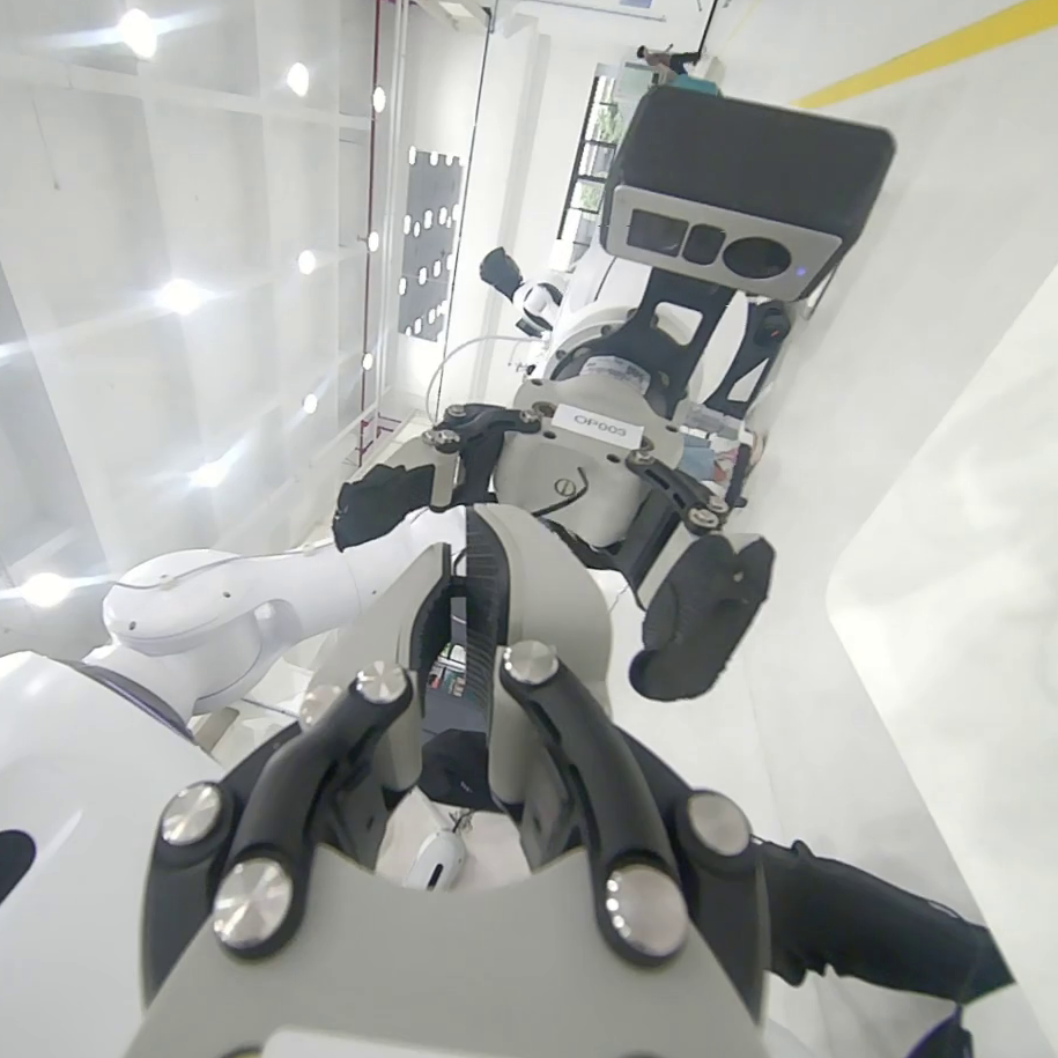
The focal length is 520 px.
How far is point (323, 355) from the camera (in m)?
5.941
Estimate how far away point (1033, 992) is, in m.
0.238
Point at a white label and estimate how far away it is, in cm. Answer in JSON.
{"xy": [577, 420], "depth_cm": 20.5}
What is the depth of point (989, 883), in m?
0.274
